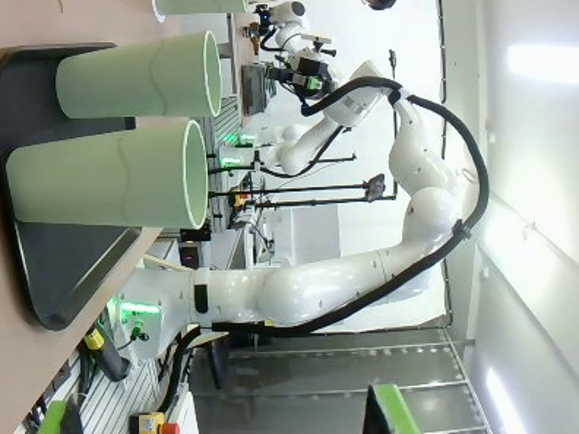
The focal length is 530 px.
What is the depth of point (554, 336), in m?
2.815
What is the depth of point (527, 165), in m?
3.162
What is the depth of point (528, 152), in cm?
313.2
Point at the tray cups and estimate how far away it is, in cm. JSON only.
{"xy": [111, 171], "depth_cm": 38.5}
